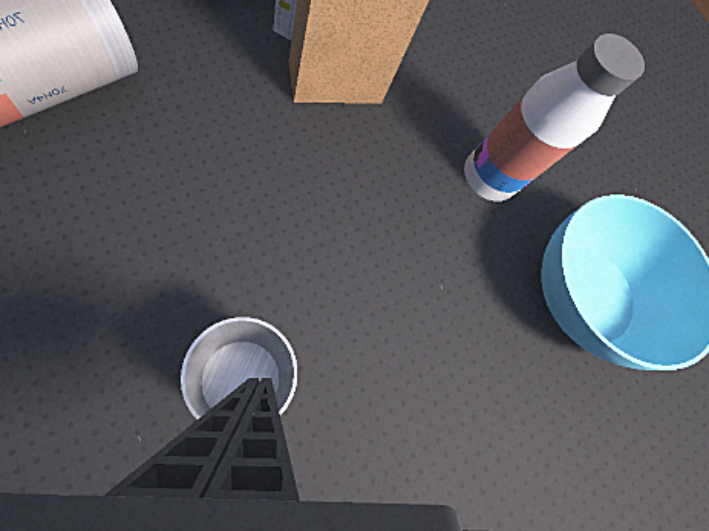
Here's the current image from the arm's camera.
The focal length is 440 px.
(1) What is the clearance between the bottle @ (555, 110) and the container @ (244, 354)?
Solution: 19.4 centimeters
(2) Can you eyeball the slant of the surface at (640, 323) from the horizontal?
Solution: 46°
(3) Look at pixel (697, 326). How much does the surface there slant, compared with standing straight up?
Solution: 8°
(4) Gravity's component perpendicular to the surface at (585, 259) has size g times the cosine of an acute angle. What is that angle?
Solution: 0°
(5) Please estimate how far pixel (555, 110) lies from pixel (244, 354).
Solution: 23.1 centimeters
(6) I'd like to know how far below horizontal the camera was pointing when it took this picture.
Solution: 68°
